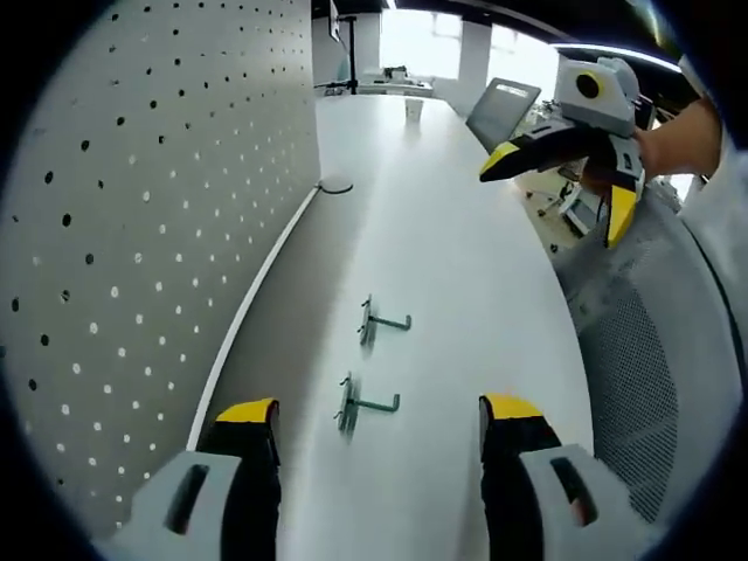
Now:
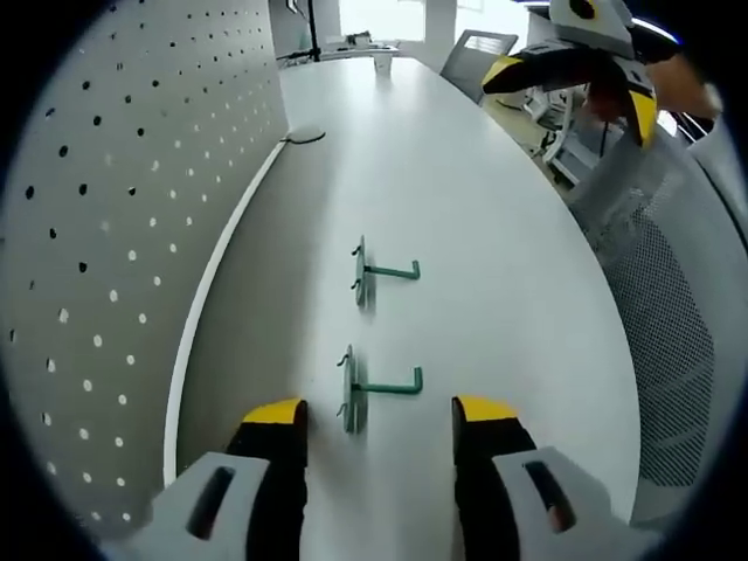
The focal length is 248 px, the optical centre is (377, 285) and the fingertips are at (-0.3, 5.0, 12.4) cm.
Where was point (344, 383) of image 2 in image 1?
[343, 398]
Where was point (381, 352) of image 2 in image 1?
[373, 380]
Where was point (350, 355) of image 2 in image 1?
[349, 378]
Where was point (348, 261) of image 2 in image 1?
[358, 310]
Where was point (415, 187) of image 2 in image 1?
[421, 250]
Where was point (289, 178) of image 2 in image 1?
[316, 230]
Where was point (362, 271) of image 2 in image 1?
[367, 320]
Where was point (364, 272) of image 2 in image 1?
[368, 321]
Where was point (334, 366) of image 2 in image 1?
[338, 385]
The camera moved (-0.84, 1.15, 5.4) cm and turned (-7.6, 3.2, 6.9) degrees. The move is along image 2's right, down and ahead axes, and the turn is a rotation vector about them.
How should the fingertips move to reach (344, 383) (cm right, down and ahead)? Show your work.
Same point in image 1: (343, 398)
Lens distortion: too large to triangulate
Depth: about 12.2 cm
Right of the camera: about -1.7 cm
Down from the camera: about 5.1 cm
Offset = (right, down, depth) - fingertips = (-1.7, 5.1, 12.2) - (-0.3, 5.0, 12.4) = (-1.4, 0.1, -0.2) cm
Is that point where the fingertips would close? yes
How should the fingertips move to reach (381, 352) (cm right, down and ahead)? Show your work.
Same point in image 1: (373, 380)
Lens distortion: small
Without the rotation = (373, 380) rotated by (7.6, -3.2, -6.9) degrees = (369, 345)
Disparity in x = 369 - 381 = -12 px
Pixels from centre = 369 - 377 = -8 px
Depth = (focal length * move right - pixels from centre * move ahead) / disparity = (248 * (-0.84) - (-8) * 5.4) / (-12) = (-208.32 - (-43.2)) / (-12) = -165.12 / (-12) = 13.8 cm
Right of the camera = (x - centre x) * depth / focal length = (381 - 377) * 13.8 / 248 = 0.2 cm
Down from the camera = (y - centre y) * depth / focal length = (352 - 285) * 13.8 / 248 = 3.7 cm
Offset = (right, down, depth) - fingertips = (0.2, 3.7, 13.8) - (-0.3, 5.0, 12.4) = (0.5, -1.3, 1.4) cm
Is that point where the fingertips would close? maybe
